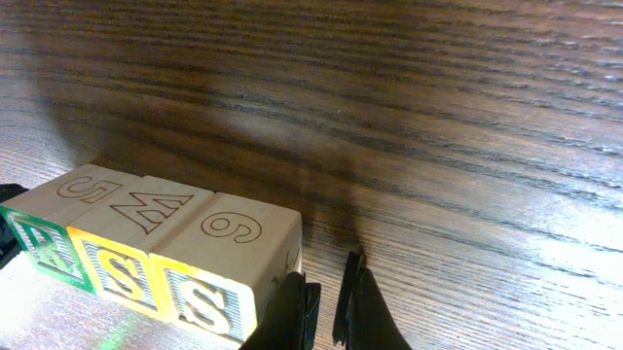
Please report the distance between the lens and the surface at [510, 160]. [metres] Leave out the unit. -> 0.068
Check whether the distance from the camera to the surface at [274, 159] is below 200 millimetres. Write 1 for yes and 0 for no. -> 1
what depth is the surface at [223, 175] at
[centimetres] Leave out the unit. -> 10.1
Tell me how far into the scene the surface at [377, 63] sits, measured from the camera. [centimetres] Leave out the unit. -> 6.9
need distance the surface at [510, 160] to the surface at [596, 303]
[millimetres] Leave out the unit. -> 44
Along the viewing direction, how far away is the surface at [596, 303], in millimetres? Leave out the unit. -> 76
